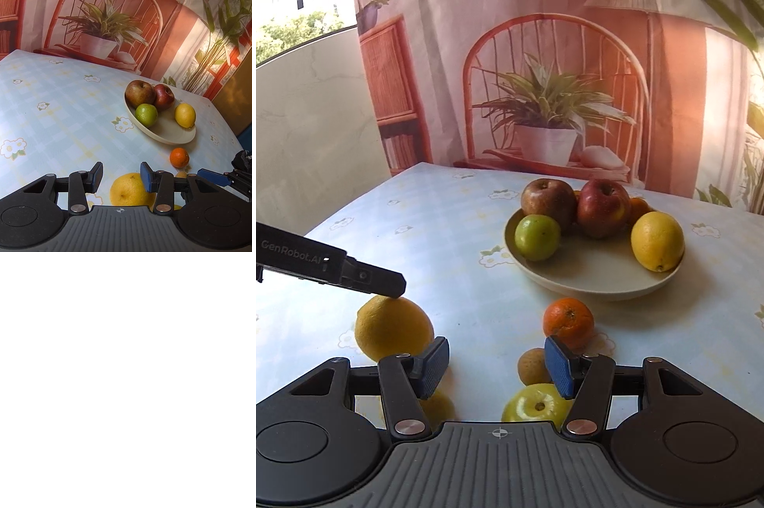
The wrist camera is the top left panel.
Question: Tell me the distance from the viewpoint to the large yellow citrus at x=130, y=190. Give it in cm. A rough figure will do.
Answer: Depth: 14 centimeters.

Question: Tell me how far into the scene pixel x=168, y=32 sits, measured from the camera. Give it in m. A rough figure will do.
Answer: Maybe 0.47 meters.

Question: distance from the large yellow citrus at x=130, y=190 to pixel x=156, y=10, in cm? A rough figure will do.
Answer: I get 56 centimeters.

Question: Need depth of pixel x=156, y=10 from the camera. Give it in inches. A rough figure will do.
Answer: 15 inches or so.

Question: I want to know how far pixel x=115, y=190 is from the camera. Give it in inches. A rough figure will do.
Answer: Depth: 6 inches.

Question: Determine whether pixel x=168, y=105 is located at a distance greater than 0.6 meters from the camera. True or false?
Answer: False

